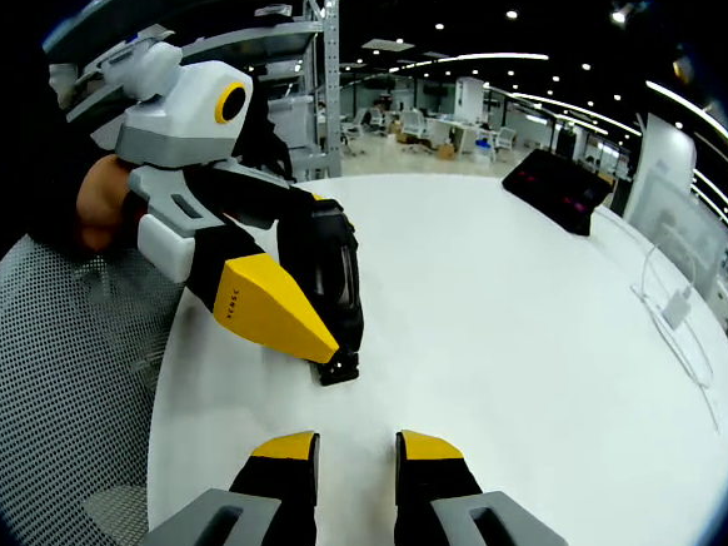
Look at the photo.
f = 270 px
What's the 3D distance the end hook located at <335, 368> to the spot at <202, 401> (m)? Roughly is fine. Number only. 0.10
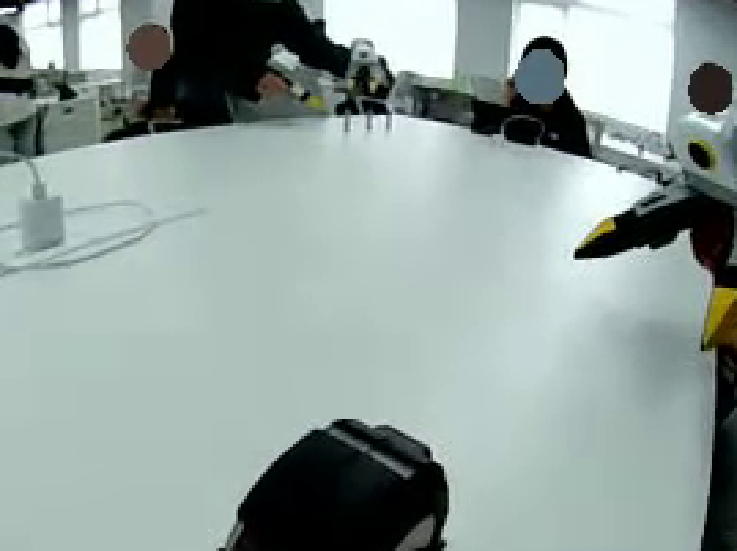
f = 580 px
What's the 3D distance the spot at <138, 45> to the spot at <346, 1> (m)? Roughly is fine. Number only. 3.82
